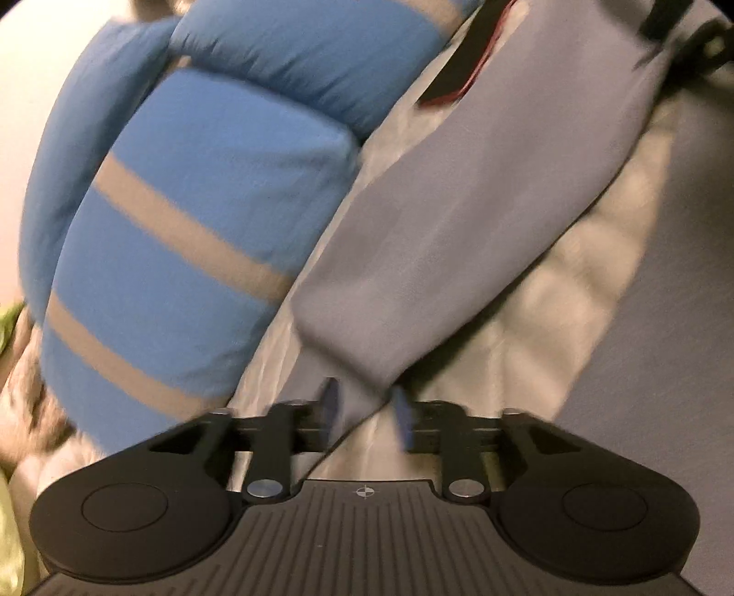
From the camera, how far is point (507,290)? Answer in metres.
Approximately 0.146 m.

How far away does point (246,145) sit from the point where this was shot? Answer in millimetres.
326 mm from the camera.

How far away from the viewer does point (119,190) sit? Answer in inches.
It's roughly 12.9 in from the lens.

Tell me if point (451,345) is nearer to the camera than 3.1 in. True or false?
False.

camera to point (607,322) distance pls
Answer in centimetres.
Around 10.0 cm.

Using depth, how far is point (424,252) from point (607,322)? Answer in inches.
About 3.6 in.

